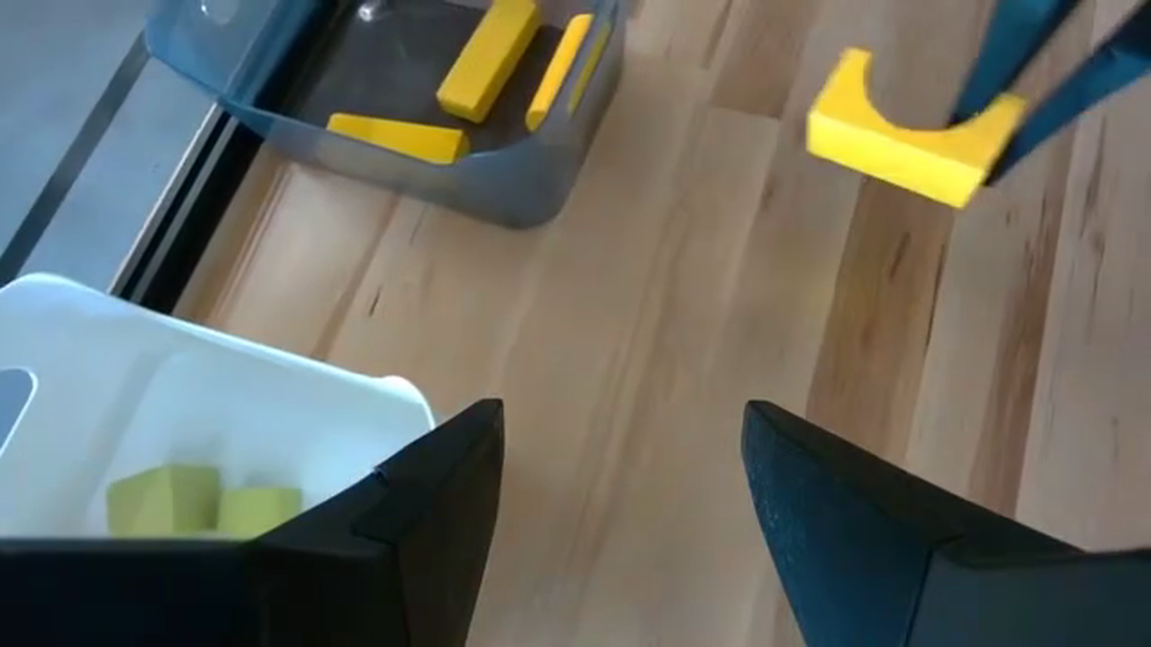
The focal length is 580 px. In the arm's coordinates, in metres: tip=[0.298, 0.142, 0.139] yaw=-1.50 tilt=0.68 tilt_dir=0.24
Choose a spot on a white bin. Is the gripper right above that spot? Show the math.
White bin: pixel (198, 432)
Going straight down, the gripper lands at: (653, 482)
Gap right in the picture ≈ -0.217 m
Gap up in the picture ≈ 0.025 m
Picture right, in the arm's axes = (cos(yaw), sin(yaw)) = (cos(-1.50), sin(-1.50)) = (0.071, -0.997)
Picture up, in the arm's axes = (-sin(yaw), cos(yaw)) = (0.997, 0.071)
Move = gap right × picture right + gap up × picture up = -0.217 × (0.071, -0.997) + 0.025 × (0.997, 0.071) = (0.010, 0.218) m
New position = tip + move = (0.298, 0.142) + (0.010, 0.218) = (0.308, 0.360) m
Length of the move = √(0.010² + 0.218²) = 0.218 m
Lined up (within 0.02 m)? 0.218 ≥ 0.02, so no
